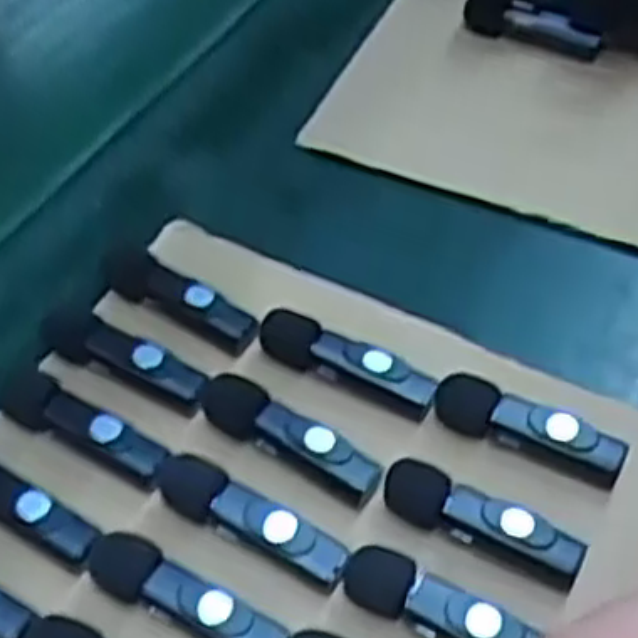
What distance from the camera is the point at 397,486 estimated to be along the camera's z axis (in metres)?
0.36

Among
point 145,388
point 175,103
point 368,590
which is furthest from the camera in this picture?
point 175,103

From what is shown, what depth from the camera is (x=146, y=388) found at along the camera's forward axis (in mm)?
382

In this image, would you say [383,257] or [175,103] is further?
[175,103]

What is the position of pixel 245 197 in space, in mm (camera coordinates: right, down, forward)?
(-29, -48, 451)

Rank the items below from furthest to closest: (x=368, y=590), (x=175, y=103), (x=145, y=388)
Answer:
(x=175, y=103)
(x=145, y=388)
(x=368, y=590)

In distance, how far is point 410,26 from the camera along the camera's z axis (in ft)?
1.82

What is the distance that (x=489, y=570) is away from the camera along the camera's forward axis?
34.6 cm

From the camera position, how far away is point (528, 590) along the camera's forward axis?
13.51 inches

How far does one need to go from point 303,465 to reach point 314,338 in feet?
0.17

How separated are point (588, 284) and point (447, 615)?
16.2cm

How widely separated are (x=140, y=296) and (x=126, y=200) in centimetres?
6.6

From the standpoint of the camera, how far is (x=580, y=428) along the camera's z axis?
1.200 feet

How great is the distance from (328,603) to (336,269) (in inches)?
5.48

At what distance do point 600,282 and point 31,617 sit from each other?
0.809ft

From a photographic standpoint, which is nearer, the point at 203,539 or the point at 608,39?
the point at 203,539

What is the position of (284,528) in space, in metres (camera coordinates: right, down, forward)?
(-0.010, 0.064, 0.336)

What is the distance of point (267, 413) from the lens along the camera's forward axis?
36.8 centimetres

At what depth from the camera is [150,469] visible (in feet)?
1.17

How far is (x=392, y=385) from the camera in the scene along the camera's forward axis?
15.02 inches

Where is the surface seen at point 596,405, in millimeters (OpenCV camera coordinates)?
(98, 31, 397)

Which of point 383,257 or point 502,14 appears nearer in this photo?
point 383,257

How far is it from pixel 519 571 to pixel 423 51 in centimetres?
29.1
